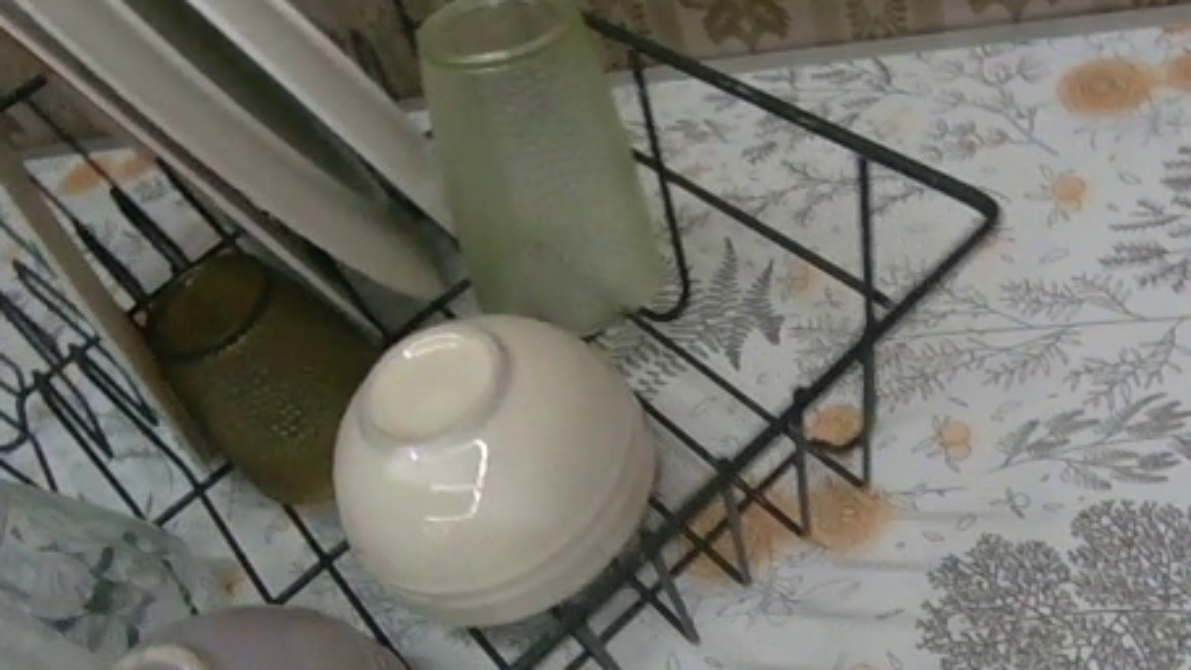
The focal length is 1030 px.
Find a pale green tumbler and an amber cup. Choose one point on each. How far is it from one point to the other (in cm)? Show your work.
Pale green tumbler: pixel (535, 160), depth: about 35.5 cm
Amber cup: pixel (257, 370), depth: about 36.8 cm
Difference in the image plane: about 12.5 cm
Depth difference = 36.8 - 35.5 = 1.3 cm
Total distance = sqrt(difference in the image plane^2 + depth difference^2) = sqrt(12.5^2 + 1.3^2) = 12.6 cm
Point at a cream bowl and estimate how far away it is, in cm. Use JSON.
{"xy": [498, 467], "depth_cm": 30.6}
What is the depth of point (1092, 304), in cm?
39.1
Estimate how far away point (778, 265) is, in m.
0.447
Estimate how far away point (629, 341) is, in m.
0.443
